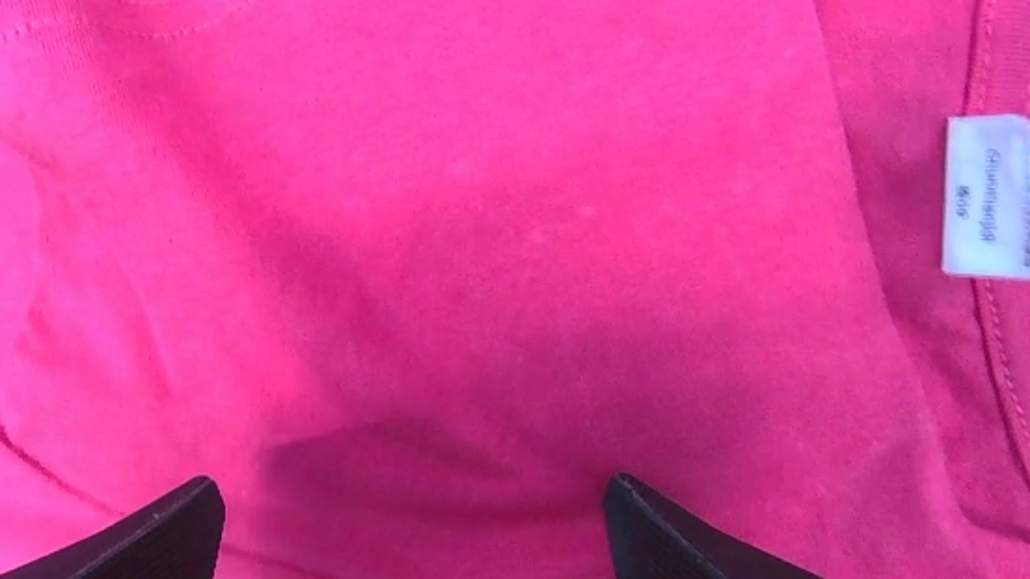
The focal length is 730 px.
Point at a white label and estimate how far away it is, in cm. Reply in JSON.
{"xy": [986, 211], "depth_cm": 12.2}
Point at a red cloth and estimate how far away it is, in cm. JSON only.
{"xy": [431, 239], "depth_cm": 14.4}
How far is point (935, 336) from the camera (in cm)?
13.1
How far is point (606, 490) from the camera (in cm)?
14.8
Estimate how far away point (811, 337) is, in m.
0.134
